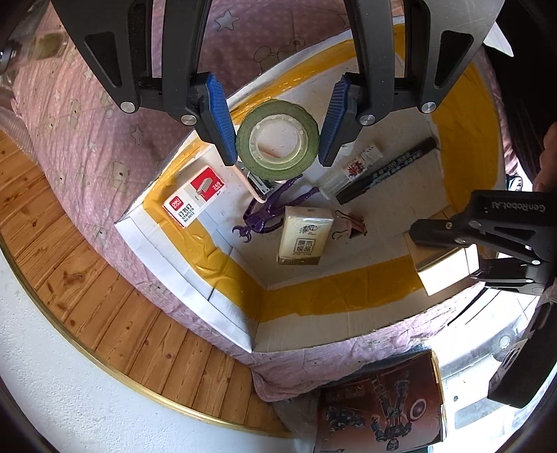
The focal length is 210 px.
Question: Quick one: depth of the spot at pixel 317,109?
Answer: 19.5 cm

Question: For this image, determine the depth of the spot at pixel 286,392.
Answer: 49.5 cm

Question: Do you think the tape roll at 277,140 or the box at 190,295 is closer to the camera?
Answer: the tape roll

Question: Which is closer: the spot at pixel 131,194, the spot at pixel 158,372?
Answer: the spot at pixel 131,194

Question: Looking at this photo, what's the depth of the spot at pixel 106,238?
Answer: 34.9 cm

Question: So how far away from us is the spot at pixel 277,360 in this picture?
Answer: 49.6 cm

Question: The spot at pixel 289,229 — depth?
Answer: 23.1 cm

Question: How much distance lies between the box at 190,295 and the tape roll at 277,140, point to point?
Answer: 17.6 cm

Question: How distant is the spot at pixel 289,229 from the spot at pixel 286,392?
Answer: 59.1 cm

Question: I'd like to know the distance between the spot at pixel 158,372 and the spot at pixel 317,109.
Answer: 59.3 cm

